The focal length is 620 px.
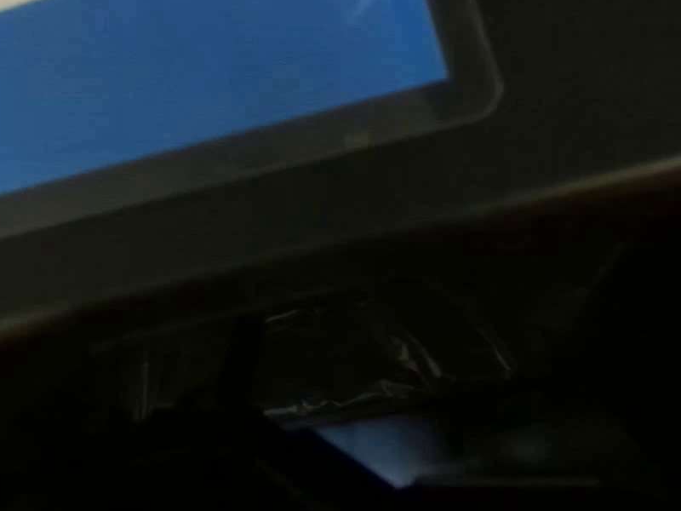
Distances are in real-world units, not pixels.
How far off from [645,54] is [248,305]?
6.8 centimetres

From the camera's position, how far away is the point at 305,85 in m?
0.096

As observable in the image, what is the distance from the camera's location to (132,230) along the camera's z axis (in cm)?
9.4

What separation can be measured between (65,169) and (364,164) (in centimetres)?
4.9

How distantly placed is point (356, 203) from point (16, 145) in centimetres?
5.9

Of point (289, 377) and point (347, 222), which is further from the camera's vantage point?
point (289, 377)

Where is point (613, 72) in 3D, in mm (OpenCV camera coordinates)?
(38, -25, 88)

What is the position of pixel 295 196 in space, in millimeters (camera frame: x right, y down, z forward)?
(-7, -9, 91)

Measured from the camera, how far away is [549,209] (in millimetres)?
88

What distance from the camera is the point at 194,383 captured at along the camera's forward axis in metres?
0.491

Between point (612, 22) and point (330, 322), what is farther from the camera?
point (330, 322)

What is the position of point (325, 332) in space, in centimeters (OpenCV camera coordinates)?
(-1.2, 5.9, 47.9)

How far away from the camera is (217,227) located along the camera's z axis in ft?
0.302

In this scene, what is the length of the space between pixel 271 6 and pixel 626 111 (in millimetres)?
56

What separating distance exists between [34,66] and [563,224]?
9.1 cm

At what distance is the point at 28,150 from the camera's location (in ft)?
0.333

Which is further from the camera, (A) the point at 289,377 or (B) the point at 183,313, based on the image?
(A) the point at 289,377

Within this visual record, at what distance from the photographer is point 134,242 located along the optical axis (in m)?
0.094

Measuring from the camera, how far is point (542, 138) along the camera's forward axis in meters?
0.087

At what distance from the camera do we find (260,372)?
482mm
